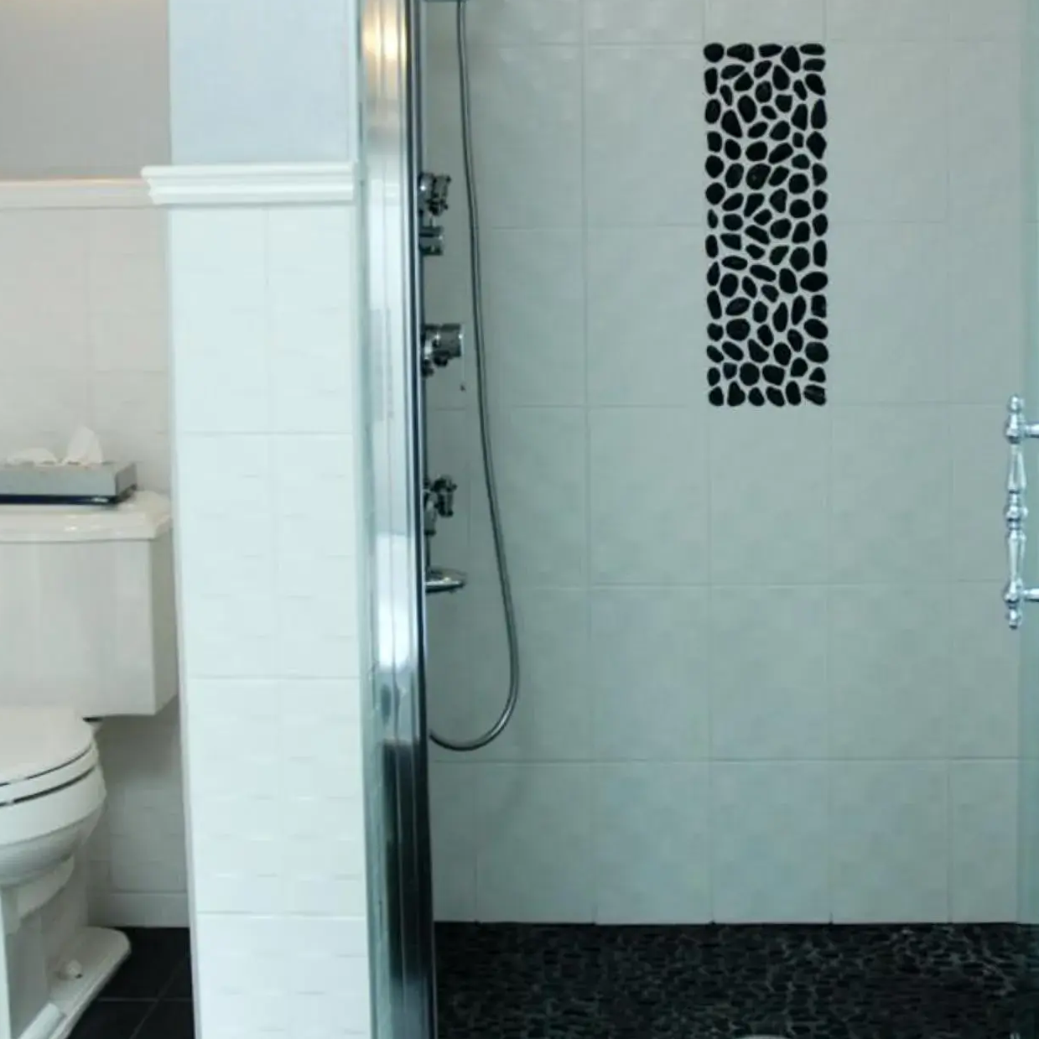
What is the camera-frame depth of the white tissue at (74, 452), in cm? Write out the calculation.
Edge pixels: (6, 455), (105, 455)
True size across the view: about 17.3 cm
Apparent size = 105 - 6 = 99 px
Focal length: about 1940 px
Distance = focal length * true size / apparent size = 1940 * 17.3 / 99 = 339.0 cm
